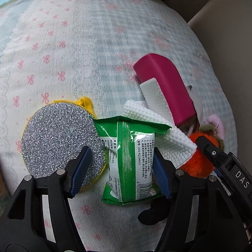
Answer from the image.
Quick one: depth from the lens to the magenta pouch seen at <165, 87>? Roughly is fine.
Roughly 133 mm.
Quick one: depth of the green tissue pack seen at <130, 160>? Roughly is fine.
Roughly 98 mm.
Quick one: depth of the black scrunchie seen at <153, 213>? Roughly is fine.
Roughly 128 mm.
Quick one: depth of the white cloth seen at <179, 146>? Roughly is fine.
Roughly 108 mm.
